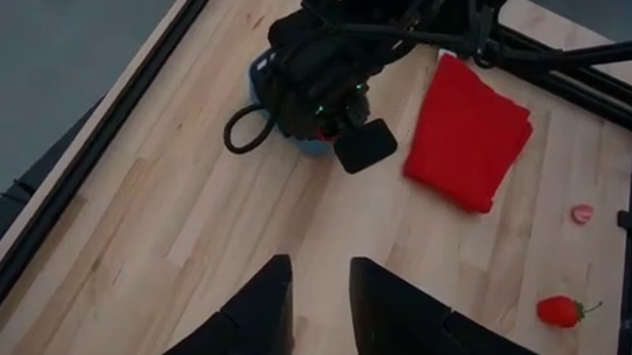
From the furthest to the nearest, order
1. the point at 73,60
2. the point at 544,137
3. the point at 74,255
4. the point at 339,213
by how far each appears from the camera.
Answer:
the point at 73,60
the point at 544,137
the point at 339,213
the point at 74,255

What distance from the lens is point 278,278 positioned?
0.292 ft

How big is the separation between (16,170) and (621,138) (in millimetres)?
1543

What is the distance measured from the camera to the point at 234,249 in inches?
20.63

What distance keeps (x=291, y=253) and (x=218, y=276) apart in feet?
0.310

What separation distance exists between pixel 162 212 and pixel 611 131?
28.87 inches

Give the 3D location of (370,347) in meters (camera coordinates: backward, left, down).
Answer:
(-0.087, -0.011, 0.034)

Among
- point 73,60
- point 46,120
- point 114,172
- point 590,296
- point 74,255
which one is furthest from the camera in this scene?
point 73,60

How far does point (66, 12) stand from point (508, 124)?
5.268 ft

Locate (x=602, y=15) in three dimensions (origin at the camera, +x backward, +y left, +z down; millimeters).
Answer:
(-2299, -1399, -790)

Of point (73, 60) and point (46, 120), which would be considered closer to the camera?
point (46, 120)

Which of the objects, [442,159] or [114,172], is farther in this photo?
[442,159]

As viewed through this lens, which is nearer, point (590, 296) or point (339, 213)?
point (339, 213)

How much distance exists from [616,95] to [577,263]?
32.9 centimetres

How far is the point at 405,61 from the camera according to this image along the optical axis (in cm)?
72.1

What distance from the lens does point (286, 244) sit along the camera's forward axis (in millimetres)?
543

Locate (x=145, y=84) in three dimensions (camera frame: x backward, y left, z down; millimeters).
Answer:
(-581, 231, -126)

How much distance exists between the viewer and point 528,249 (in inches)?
24.91

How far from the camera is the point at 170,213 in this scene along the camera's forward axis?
0.521 meters

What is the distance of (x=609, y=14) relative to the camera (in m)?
2.316

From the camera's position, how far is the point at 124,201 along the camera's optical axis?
0.513m

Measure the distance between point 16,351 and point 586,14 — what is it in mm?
2647

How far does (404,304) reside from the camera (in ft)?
0.254
